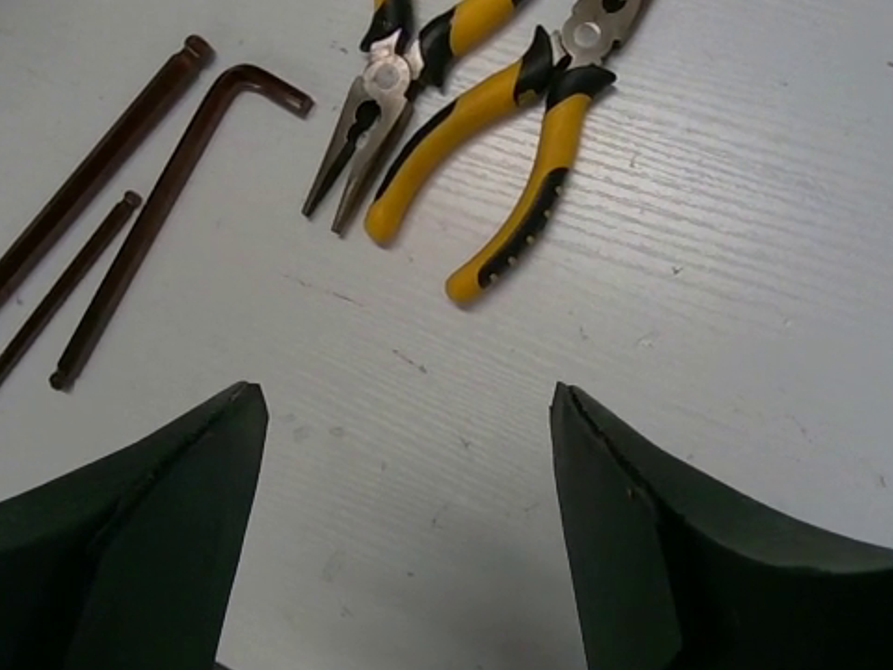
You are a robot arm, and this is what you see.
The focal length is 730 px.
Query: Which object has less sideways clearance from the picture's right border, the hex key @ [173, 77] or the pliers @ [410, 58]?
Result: The pliers.
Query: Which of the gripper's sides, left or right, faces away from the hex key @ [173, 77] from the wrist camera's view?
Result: Right.
